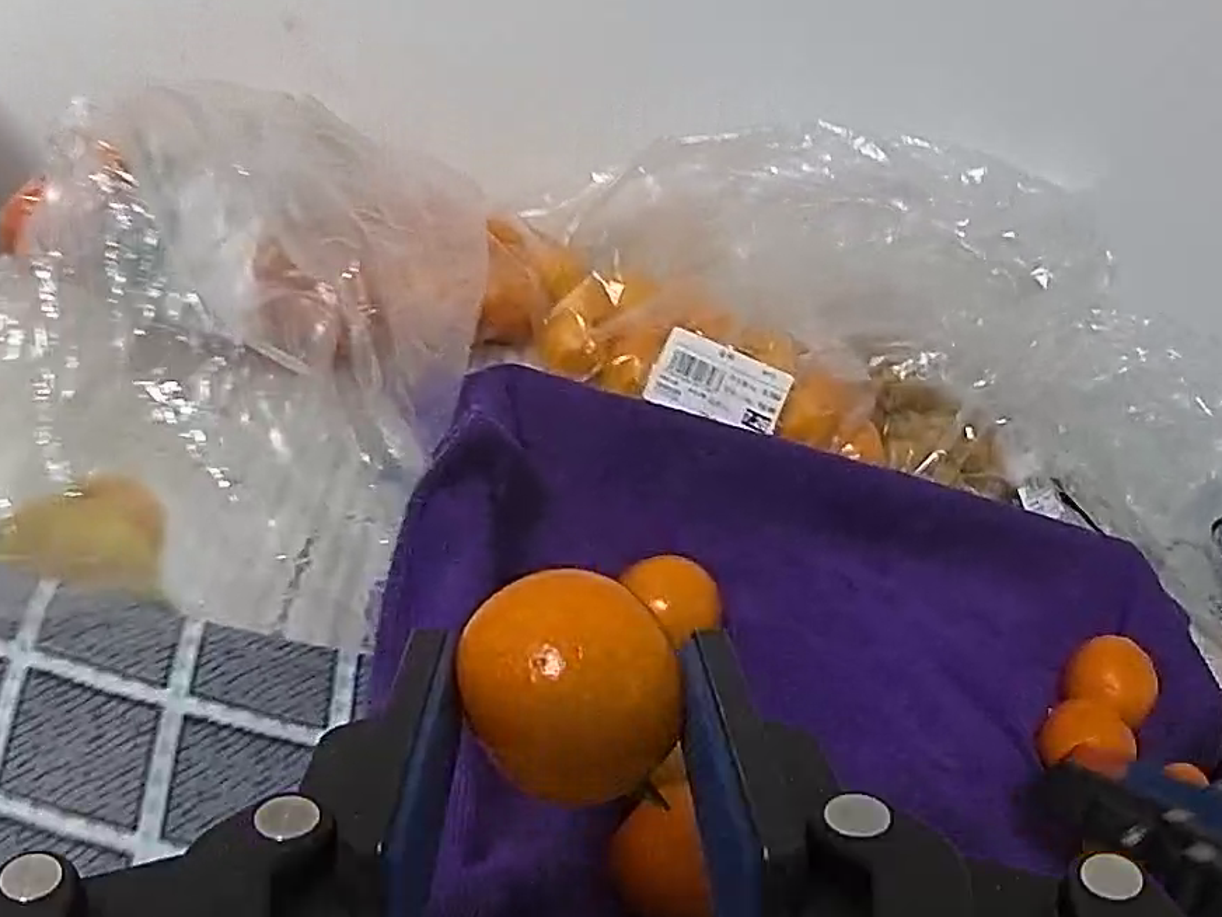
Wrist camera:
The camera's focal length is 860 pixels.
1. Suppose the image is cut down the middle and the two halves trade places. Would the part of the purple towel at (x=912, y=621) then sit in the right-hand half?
no
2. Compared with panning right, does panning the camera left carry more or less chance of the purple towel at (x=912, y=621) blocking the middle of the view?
less
